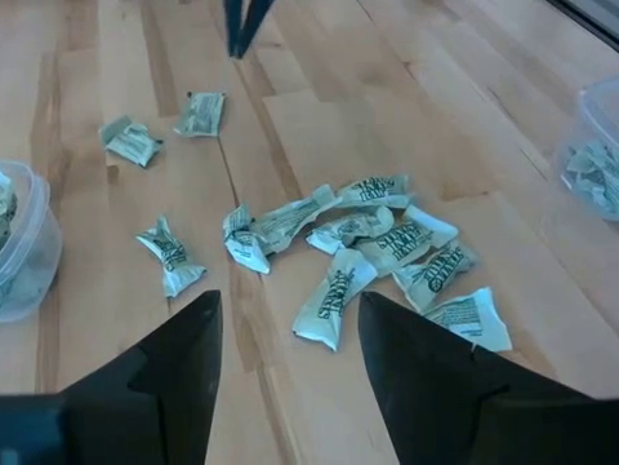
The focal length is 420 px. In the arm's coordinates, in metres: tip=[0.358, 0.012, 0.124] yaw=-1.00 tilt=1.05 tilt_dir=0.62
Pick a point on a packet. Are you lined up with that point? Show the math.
Packet: pixel (351, 273)
Going straight down, the gripper lands at: (294, 433)
Offset right in the image ≈ 0.037 m
Offset up in the image ≈ 0.081 m
Image right, in the arm's axes = (cos(yaw), sin(yaw)) = (cos(-1.00), sin(-1.00)) = (0.540, -0.841)
Image up, in the arm's axes = (-sin(yaw), cos(yaw)) = (0.841, 0.540)
Move = offset right × image right + offset up × image up = 0.037 × (0.540, -0.841) + 0.081 × (0.841, 0.540) = (0.088, 0.013) m
Target = tip + move = (0.358, 0.012) + (0.088, 0.013) = (0.446, 0.025) m
Distance to move = √(0.088² + 0.013²) = 0.089 m
Lined up (within 0.02 m)? 0.089 ≥ 0.02, so no
